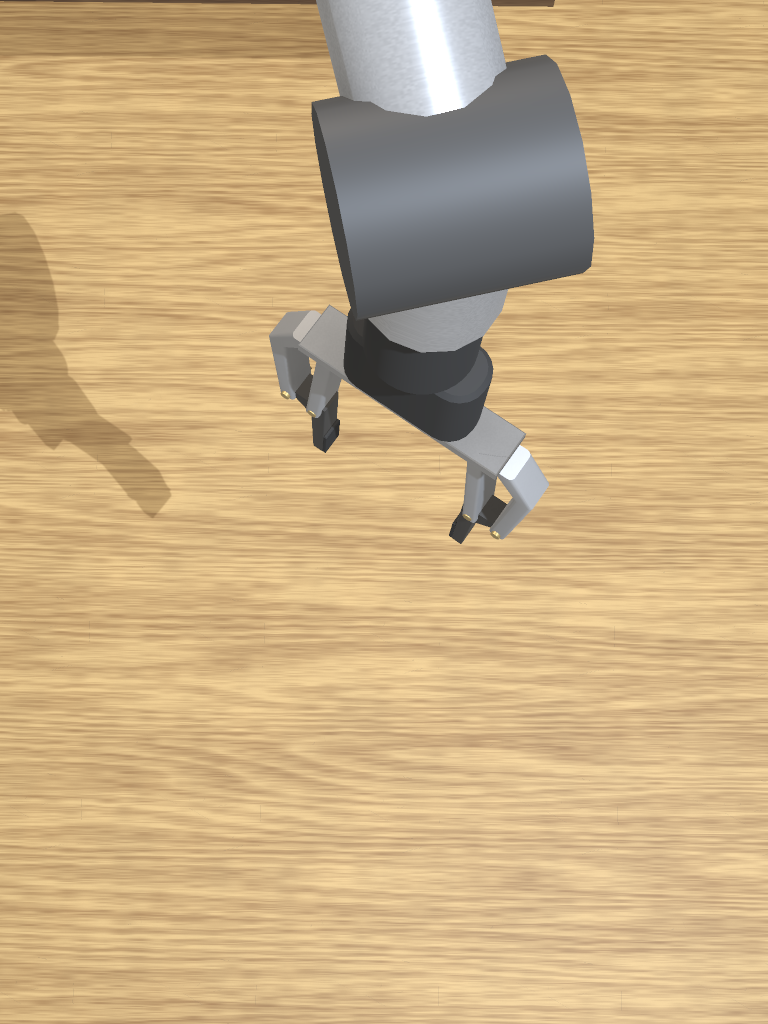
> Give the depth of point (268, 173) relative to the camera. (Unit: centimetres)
Looks like 183.7 centimeters.
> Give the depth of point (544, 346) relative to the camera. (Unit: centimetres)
Looks like 179.8 centimeters.
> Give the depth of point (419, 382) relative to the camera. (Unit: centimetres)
Looks like 64.0 centimeters.
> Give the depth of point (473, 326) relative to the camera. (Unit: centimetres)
Looks like 59.1 centimeters.
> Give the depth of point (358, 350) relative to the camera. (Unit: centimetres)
Looks like 66.8 centimeters.
